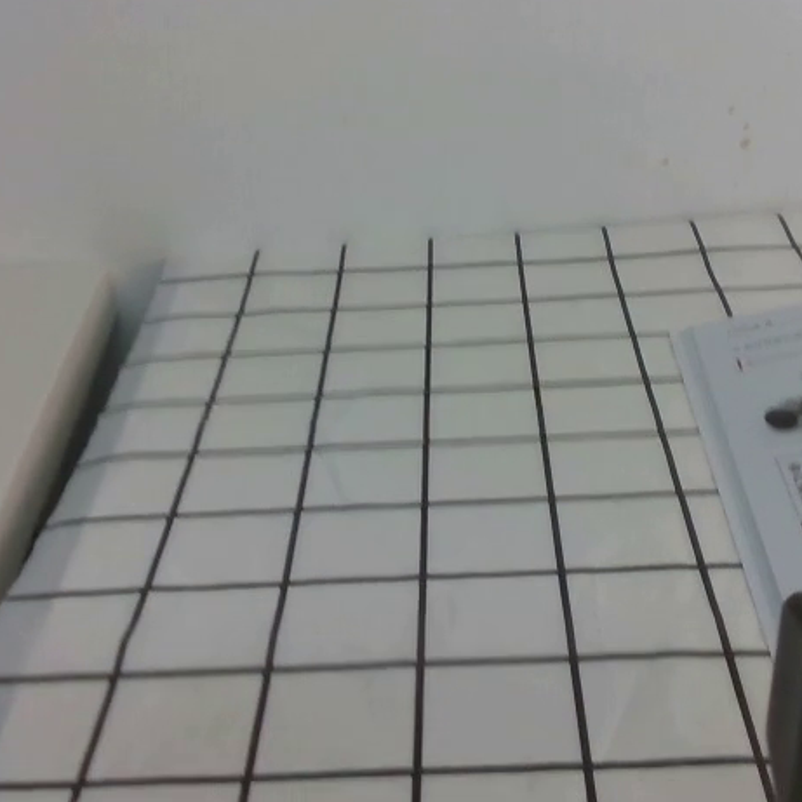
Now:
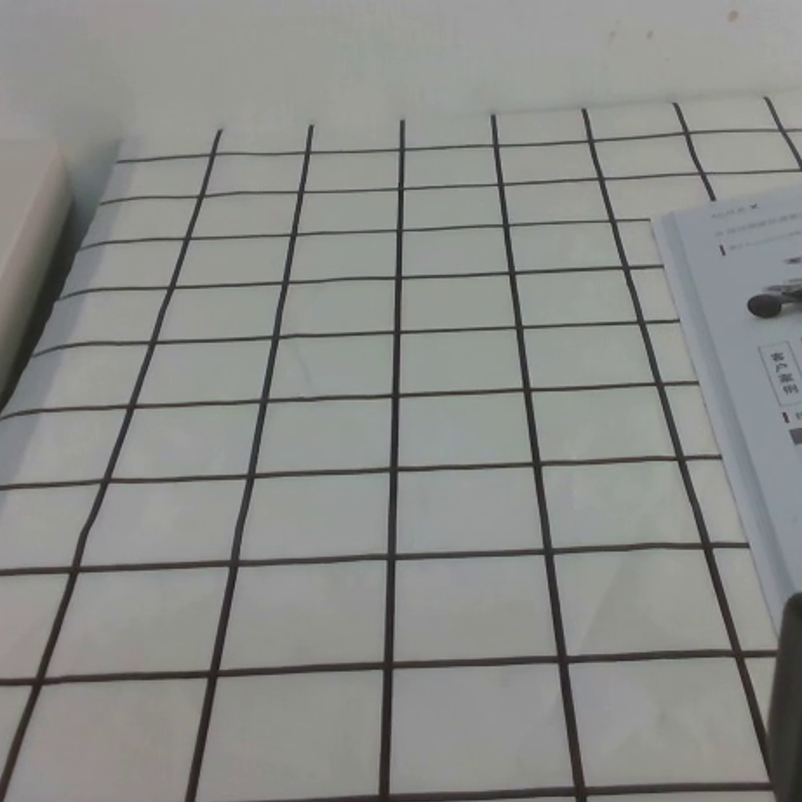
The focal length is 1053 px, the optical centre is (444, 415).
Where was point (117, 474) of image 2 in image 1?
[157, 582]
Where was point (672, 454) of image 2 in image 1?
[693, 563]
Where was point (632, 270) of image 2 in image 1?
[652, 384]
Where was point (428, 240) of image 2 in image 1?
[456, 355]
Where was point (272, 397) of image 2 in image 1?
[305, 506]
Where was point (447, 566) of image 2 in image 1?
[475, 673]
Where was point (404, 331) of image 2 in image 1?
[432, 442]
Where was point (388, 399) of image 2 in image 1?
[417, 508]
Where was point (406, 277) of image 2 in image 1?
[434, 391]
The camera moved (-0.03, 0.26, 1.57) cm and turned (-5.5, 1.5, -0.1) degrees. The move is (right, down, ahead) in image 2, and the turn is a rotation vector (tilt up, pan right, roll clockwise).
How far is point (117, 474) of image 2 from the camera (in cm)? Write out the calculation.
Same point in image 1: (157, 582)
Lens distortion: small
Without the rotation = (157, 582) rotated by (5.5, -1.5, 0.1) degrees = (130, 480)
Disparity in x = 130 - 117 = 13 px
Pixels from centre = 130 - 444 = -314 px
Depth = (focal length * move right - pixels from centre * move ahead) / disparity = (1053 * (-0.03) - (-314) * 1.57) / 13 = (-31.59 - (-492.98)) / 13 = 461.39 / 13 = 35.5 cm
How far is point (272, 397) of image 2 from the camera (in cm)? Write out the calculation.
Same point in image 1: (305, 506)
Lens distortion: small
Without the rotation = (305, 506) rotated by (5.5, -1.5, 0.1) degrees = (277, 405)
Disparity in y = 405 - 397 = 8 px, too small to triangulate
Depth ~ 39.2 cm
